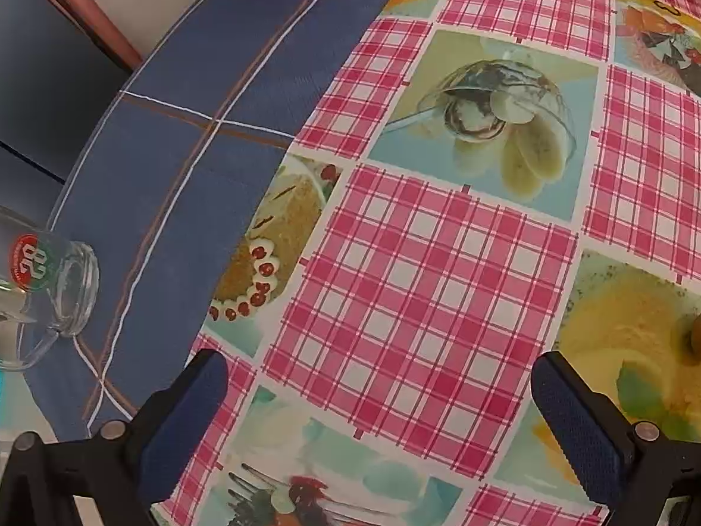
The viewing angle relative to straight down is 24 degrees.
